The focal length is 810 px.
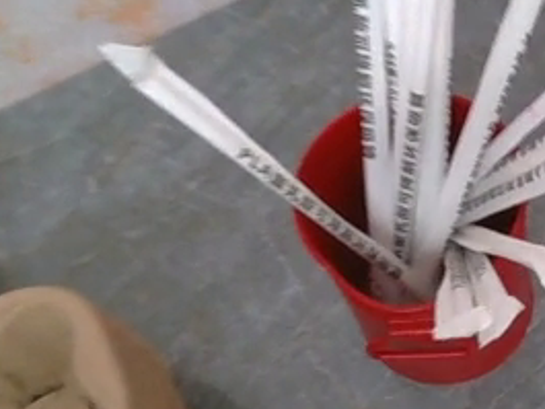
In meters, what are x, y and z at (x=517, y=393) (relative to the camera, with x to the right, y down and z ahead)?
(0.118, 0.092, 0.374)

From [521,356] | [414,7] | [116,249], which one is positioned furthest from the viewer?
[116,249]

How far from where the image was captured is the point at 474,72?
47.0 centimetres

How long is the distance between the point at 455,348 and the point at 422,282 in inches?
1.33

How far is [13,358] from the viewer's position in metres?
0.38

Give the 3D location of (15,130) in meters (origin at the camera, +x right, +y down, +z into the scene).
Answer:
(-0.159, -0.045, 0.560)

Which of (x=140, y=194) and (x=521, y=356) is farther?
(x=140, y=194)

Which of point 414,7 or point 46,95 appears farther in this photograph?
point 46,95

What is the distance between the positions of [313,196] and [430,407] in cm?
13.9

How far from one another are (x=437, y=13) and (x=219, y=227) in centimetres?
21.1

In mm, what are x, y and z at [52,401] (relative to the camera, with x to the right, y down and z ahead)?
(-99, 91, 384)

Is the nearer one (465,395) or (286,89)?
(465,395)

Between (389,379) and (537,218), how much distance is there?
116mm

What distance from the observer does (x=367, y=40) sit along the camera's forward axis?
32.3 centimetres

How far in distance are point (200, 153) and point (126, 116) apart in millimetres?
61

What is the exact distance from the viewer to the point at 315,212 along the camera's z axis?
1.042 feet

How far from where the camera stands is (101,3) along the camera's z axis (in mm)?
535

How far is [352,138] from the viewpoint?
35.1 centimetres

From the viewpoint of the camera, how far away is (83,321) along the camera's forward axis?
0.35 m

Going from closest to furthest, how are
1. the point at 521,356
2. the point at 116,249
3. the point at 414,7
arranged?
the point at 414,7
the point at 521,356
the point at 116,249

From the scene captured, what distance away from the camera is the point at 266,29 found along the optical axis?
1.756 ft

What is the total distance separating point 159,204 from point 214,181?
0.115 ft

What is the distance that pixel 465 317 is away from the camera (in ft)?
0.67
